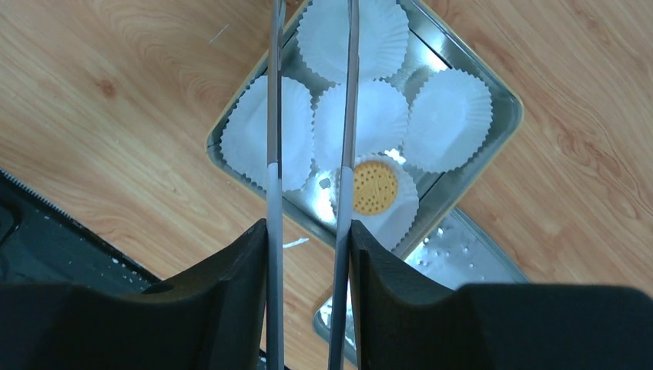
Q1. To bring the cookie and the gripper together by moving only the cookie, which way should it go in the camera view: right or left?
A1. left

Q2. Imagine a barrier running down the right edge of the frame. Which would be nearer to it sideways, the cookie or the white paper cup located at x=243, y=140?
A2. the cookie

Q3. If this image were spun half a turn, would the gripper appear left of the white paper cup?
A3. yes

